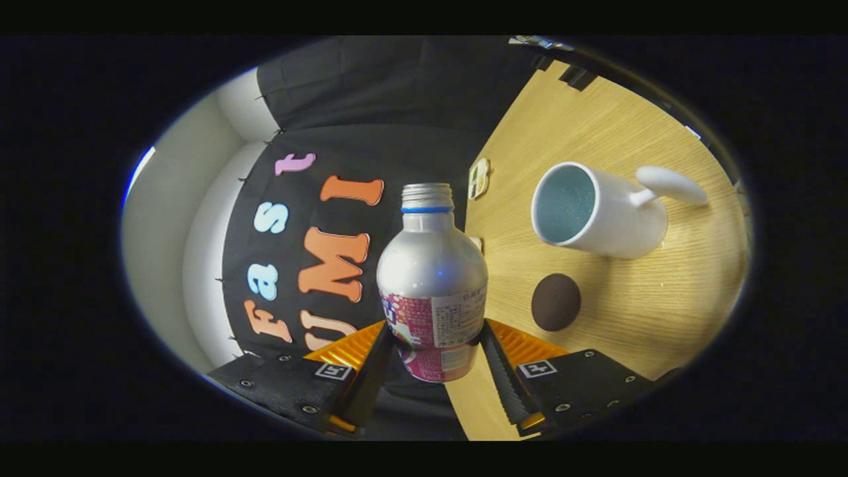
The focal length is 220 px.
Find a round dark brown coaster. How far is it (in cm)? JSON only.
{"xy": [554, 305], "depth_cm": 17.2}
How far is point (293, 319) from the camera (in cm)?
65.7
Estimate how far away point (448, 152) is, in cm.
66.0
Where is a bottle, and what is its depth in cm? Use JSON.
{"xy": [431, 267], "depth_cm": 9.8}
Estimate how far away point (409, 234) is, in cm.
10.7
